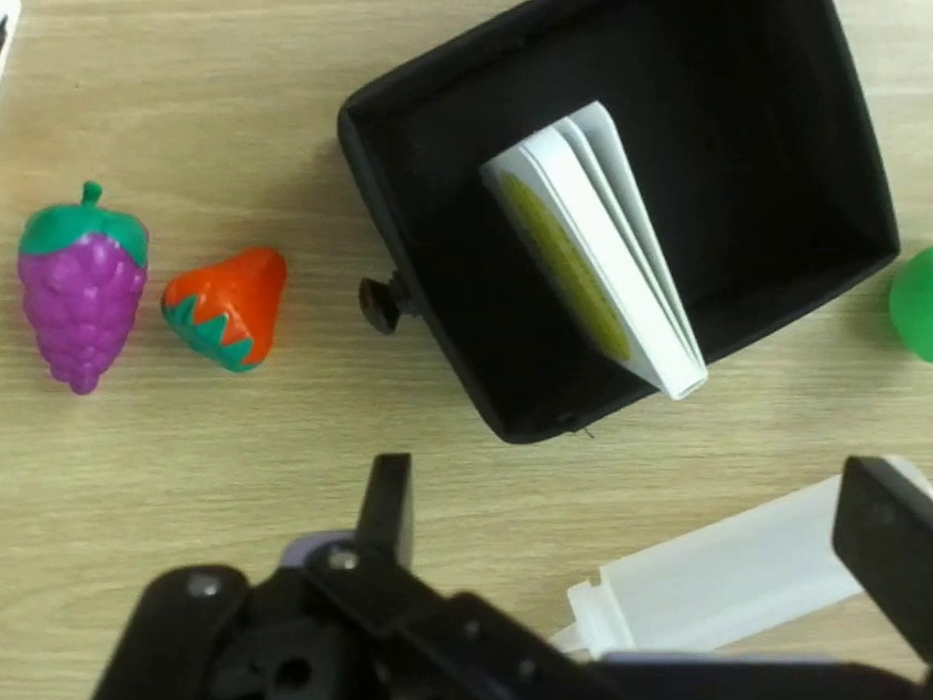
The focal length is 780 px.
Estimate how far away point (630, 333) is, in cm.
24.2
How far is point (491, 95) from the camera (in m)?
0.317
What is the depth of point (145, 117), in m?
0.313
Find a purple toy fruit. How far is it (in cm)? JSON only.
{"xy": [82, 244], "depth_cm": 27.9}
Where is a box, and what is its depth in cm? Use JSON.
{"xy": [724, 81], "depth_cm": 32.4}
